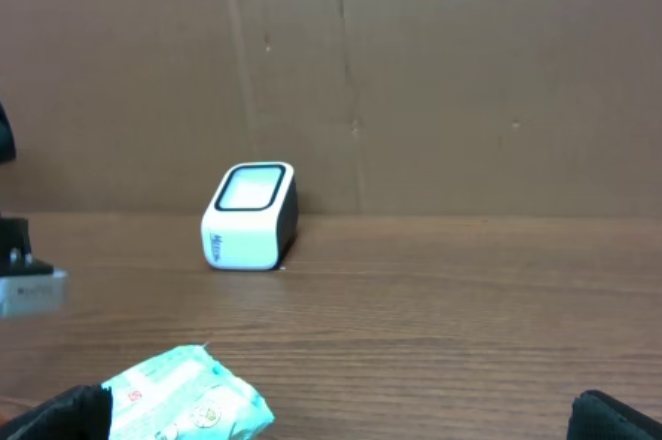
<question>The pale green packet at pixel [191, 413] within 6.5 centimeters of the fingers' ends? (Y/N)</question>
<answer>N</answer>
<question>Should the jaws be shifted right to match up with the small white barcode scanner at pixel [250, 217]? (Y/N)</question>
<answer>N</answer>
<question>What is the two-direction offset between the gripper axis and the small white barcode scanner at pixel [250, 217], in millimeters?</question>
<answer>left 100 millimeters, down 127 millimeters</answer>
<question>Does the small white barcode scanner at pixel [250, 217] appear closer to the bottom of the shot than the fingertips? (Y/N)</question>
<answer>N</answer>
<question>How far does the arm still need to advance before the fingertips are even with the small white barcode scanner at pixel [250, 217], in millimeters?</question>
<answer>410 millimeters</answer>
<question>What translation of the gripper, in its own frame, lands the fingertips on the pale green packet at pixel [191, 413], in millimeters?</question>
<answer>left 64 millimeters, down 84 millimeters, forward 83 millimeters</answer>
